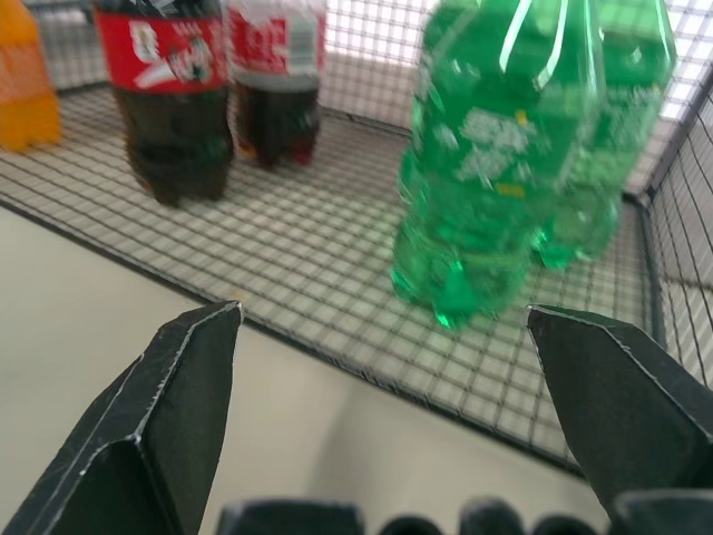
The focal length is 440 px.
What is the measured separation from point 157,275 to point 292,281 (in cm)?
6.8

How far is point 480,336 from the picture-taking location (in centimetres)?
21.2

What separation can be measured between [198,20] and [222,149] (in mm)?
71

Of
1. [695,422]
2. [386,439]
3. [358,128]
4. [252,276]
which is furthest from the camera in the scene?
[358,128]

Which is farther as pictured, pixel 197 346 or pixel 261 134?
pixel 261 134

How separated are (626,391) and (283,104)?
27.7cm

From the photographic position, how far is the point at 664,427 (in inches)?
2.48

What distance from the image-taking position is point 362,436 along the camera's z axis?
0.163 meters

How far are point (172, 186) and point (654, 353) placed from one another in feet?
0.813

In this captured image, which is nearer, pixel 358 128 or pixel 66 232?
pixel 66 232

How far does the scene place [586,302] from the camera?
23.8 centimetres

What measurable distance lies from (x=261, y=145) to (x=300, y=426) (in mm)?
216

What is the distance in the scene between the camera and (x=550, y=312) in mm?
94

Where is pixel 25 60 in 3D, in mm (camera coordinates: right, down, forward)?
(-217, -137, 288)

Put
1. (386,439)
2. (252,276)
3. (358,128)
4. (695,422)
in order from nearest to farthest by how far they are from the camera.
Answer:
1. (695,422)
2. (386,439)
3. (252,276)
4. (358,128)

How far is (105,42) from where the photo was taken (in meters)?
0.215

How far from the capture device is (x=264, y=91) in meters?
0.292

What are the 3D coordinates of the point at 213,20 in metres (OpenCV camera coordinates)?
(-0.074, -0.132, 0.232)

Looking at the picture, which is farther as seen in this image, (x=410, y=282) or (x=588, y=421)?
(x=410, y=282)

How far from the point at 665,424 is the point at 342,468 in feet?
0.368

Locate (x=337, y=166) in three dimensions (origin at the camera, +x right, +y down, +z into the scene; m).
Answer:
(-0.012, -0.081, 0.355)

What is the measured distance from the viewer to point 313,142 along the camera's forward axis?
337 mm

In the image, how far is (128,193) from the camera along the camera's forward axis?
28.2cm
